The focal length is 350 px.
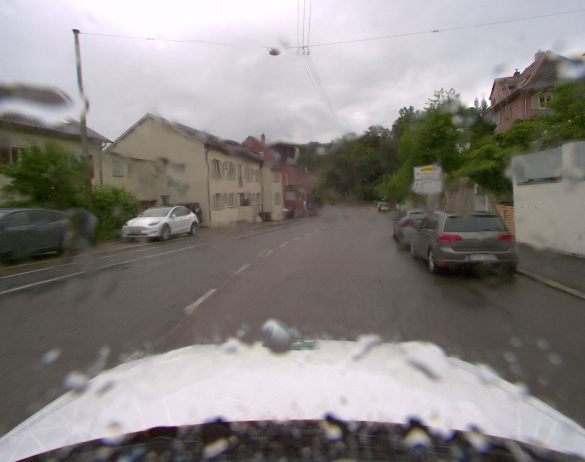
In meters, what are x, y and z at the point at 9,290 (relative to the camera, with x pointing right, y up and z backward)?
(-5.19, -1.07, -6.37)

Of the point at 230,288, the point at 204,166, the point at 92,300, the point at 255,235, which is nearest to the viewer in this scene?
the point at 92,300

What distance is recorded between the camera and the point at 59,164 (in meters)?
12.8

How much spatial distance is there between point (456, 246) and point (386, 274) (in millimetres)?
1585

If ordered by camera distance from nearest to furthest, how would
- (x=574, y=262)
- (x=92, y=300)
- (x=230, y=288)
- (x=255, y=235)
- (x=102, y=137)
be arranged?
(x=92, y=300) < (x=230, y=288) < (x=574, y=262) < (x=255, y=235) < (x=102, y=137)

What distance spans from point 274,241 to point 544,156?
10088 millimetres

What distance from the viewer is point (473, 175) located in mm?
17616

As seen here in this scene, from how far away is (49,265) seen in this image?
937 centimetres

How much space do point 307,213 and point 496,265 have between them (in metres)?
49.9

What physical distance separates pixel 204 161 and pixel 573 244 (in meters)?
23.7

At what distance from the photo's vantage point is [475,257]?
7400 mm

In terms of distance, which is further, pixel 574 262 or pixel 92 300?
pixel 574 262

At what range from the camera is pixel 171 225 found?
1615 centimetres

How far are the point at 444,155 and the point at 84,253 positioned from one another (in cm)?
3175

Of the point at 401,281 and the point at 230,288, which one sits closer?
the point at 230,288

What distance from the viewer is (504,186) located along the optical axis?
1681 cm

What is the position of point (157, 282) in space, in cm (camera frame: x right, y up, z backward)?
(-276, -103, -712)

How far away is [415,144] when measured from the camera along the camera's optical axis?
34164 mm

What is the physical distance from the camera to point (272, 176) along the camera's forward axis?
134 ft

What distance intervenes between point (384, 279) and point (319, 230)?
1529cm

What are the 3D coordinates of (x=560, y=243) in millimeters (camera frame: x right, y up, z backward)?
(7423, -308, -9872)

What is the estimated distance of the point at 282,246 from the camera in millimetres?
13392

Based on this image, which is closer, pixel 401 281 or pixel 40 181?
pixel 401 281
